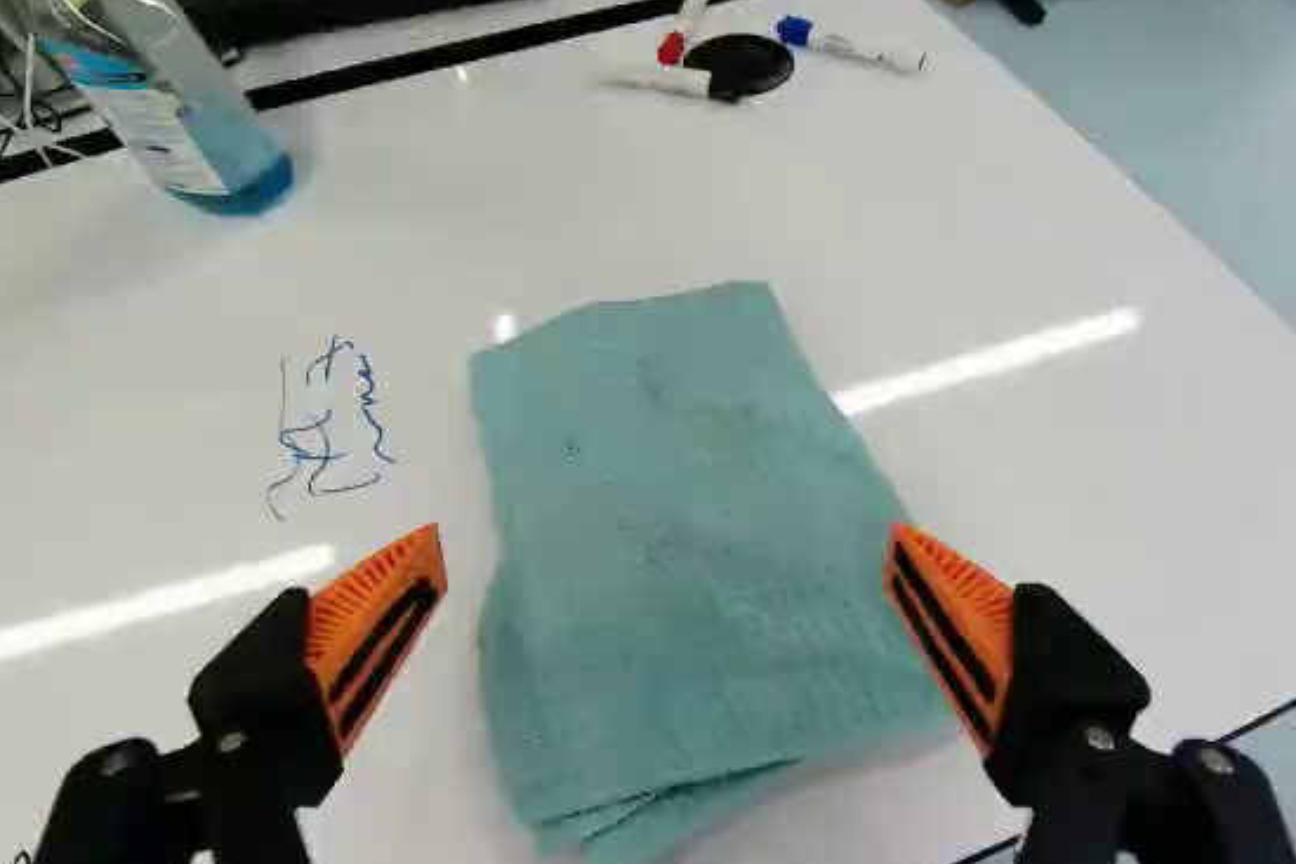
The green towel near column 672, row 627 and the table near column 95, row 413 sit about 356 mm from each other.
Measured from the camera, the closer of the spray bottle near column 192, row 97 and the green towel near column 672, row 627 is the green towel.
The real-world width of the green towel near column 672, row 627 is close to 190 mm.
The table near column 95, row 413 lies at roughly 319 mm from the camera.
